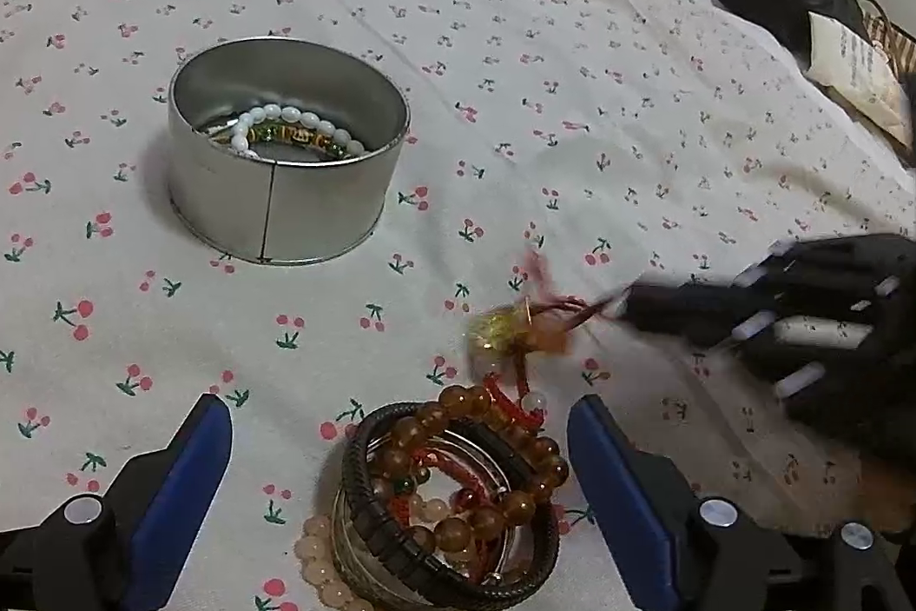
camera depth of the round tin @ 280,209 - 18.6 cm.
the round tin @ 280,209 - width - 8.7 cm.
